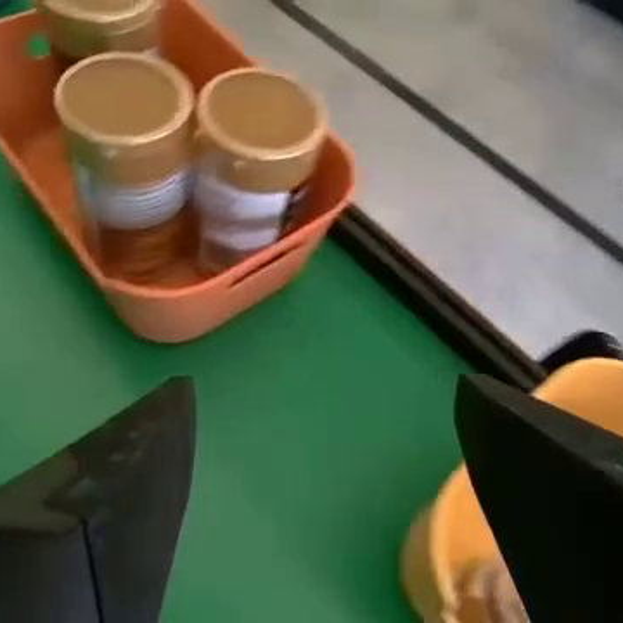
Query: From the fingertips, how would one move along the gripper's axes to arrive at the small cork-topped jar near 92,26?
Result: left by 9.9 centimetres, then up by 9.1 centimetres, then forward by 21.1 centimetres
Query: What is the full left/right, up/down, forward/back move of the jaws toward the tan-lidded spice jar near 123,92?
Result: left by 7.7 centimetres, then up by 6.0 centimetres, then forward by 17.2 centimetres
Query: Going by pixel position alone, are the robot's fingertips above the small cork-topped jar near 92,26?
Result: no
